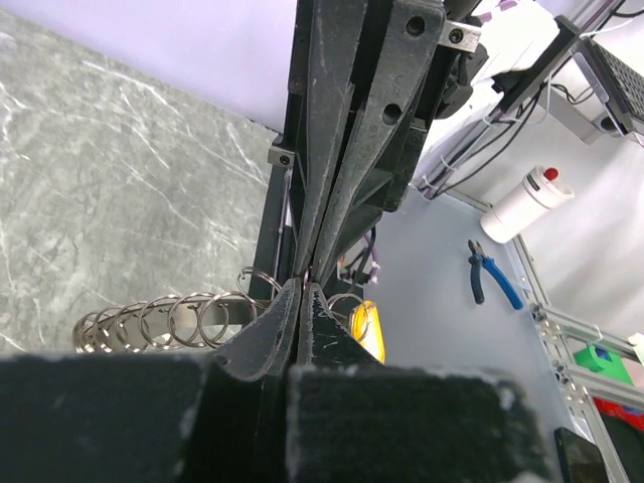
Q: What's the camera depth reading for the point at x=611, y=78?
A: 486 millimeters from the camera.
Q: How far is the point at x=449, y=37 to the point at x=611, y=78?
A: I'd say 457 millimeters.
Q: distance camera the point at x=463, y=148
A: Around 741 millimeters.
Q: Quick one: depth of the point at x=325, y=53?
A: Estimated at 155 millimeters.
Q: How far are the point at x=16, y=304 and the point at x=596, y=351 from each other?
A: Roughly 905 millimeters.
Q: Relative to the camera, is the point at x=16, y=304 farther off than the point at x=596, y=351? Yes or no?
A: No.
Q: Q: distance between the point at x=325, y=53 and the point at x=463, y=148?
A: Around 652 millimeters.
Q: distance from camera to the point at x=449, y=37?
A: Its depth is about 168 millimeters.
